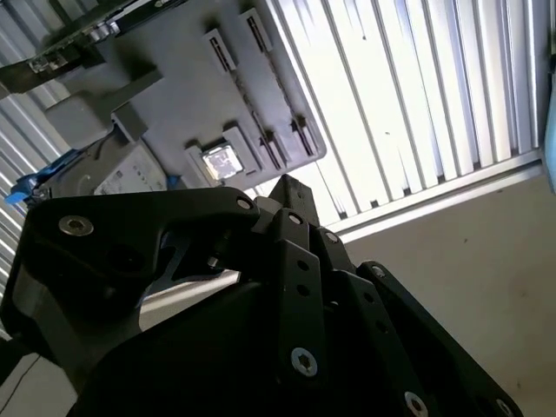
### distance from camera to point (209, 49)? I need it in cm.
Its depth is about 29.7 centimetres.

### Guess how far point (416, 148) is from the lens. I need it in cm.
Depth: 37.4 centimetres.

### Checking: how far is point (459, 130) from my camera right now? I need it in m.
Point (459, 130) sits about 0.363 metres away.

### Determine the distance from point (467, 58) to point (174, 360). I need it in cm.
Estimated: 37.2 centimetres.

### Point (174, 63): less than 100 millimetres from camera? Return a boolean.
false

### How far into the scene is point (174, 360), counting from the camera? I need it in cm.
About 6.2 centimetres.

